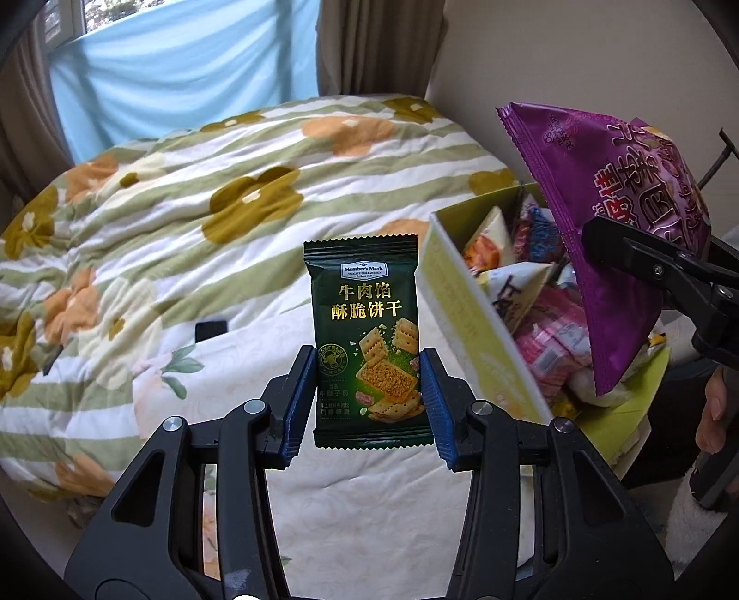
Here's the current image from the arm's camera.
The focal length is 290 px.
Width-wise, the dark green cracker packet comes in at 4 cm.
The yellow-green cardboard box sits 24 cm from the camera.
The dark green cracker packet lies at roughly 12 cm from the camera.
